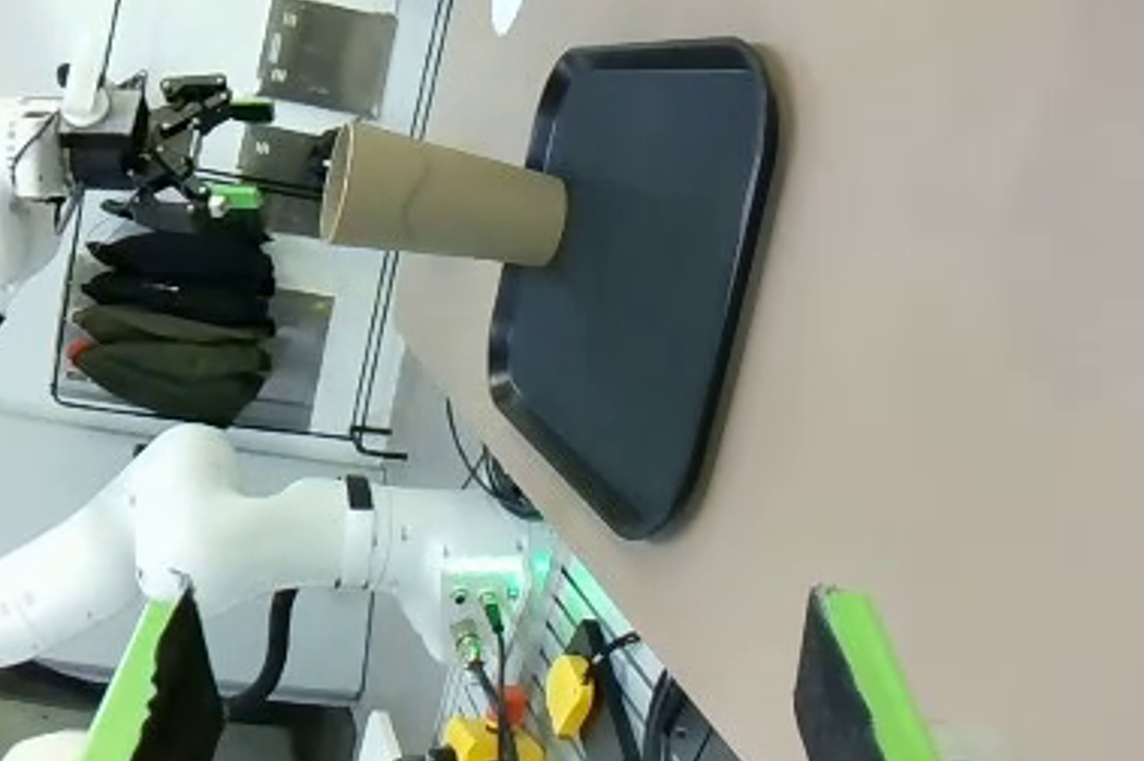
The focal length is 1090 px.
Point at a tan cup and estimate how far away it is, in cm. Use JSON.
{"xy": [402, 191], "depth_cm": 70.0}
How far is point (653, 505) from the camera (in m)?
0.56
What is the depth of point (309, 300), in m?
4.55
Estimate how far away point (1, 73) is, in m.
4.07
